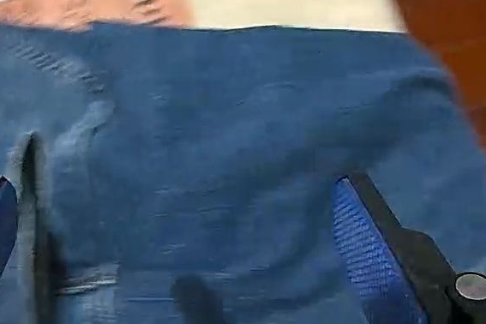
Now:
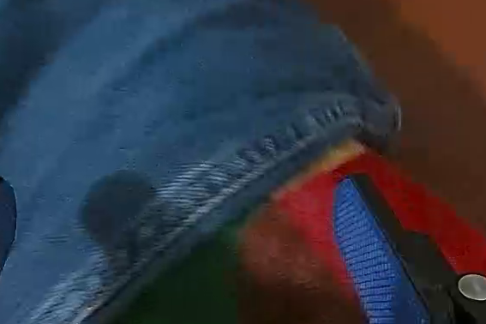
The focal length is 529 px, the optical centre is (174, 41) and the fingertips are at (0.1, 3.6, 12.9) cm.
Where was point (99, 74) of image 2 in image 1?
[430, 177]
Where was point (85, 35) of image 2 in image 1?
[416, 144]
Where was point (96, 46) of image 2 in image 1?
[424, 156]
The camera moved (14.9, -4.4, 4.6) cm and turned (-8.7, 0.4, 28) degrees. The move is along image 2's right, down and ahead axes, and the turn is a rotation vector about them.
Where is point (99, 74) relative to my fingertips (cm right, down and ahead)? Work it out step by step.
Same point in image 1: (430, 177)
Lens distortion: too large to triangulate
Estimated depth ≈ 16.2 cm
Right of the camera = (x - centre x) * depth / focal length = (99 - 174) * 16.2 / 529 = -2.3 cm
Down from the camera = (y - centre y) * depth / focal length = (74 - 41) * 16.2 / 529 = 1.0 cm
Offset = (right, down, depth) - fingertips = (-2.3, 1.0, 16.2) - (0.1, 3.6, 12.9) = (-2.4, -2.6, 3.3) cm
Between the fingers? no
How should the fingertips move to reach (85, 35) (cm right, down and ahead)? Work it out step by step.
Same point in image 1: (416, 144)
Lens distortion: too large to triangulate
Estimated depth ≈ 17.4 cm
Right of the camera = (x - centre x) * depth / focal length = (85 - 174) * 17.4 / 529 = -2.9 cm
Down from the camera = (y - centre y) * depth / focal length = (35 - 41) * 17.4 / 529 = -0.2 cm
Offset = (right, down, depth) - fingertips = (-2.9, -0.2, 17.4) - (0.1, 3.6, 12.9) = (-3.0, -3.8, 4.5) cm
Between the fingers? no
